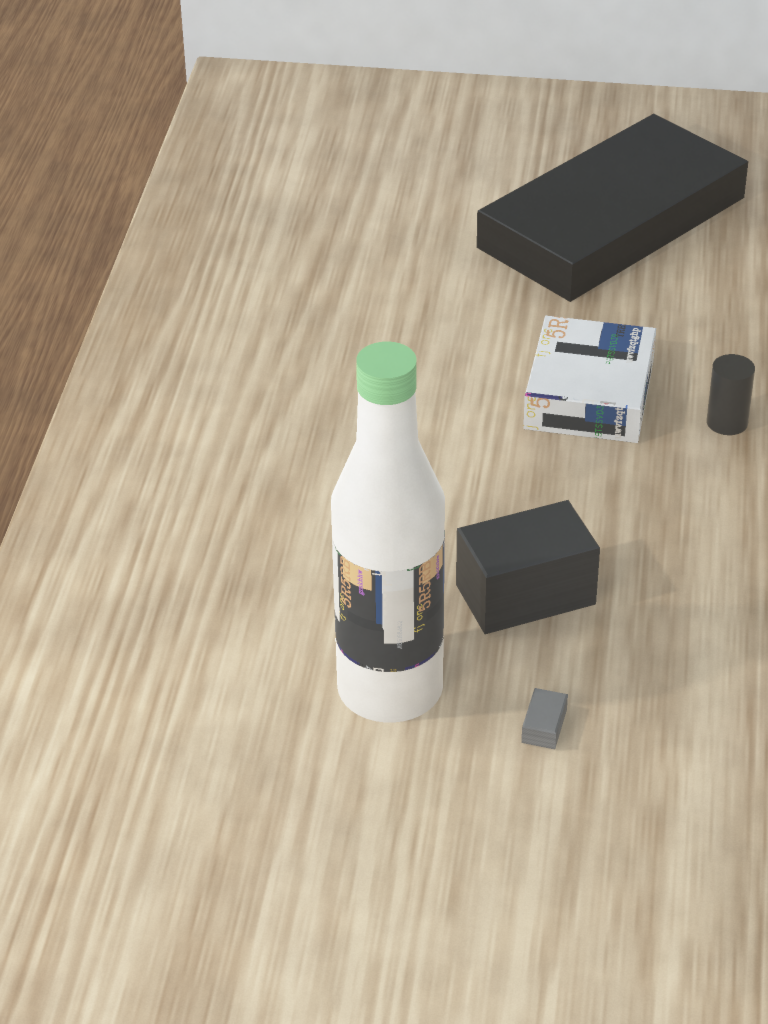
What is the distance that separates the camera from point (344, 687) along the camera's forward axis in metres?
1.232

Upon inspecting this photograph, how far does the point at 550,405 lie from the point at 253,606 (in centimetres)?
24.3

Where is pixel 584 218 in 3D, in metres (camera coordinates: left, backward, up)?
(-0.140, -1.543, 0.205)

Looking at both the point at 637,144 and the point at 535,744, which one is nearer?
the point at 535,744

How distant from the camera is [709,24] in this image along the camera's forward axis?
169.9 cm

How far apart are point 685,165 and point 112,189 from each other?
5.871 ft

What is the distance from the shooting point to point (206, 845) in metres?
1.166

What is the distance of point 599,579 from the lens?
131.6 centimetres

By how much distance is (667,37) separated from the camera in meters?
1.711

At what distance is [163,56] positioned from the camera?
11.632 feet

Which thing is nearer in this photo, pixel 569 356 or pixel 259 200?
pixel 569 356

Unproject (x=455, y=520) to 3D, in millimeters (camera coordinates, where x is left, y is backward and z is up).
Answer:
(-44, -1357, -5)

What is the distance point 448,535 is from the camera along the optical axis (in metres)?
1.347

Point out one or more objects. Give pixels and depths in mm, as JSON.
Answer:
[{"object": "bottle", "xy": [388, 550], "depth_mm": 1145}, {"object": "block", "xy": [544, 718], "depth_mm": 1212}]

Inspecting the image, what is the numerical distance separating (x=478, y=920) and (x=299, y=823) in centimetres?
11.4

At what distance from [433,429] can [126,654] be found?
271 mm

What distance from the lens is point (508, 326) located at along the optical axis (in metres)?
1.505

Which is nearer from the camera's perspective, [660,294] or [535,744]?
[535,744]
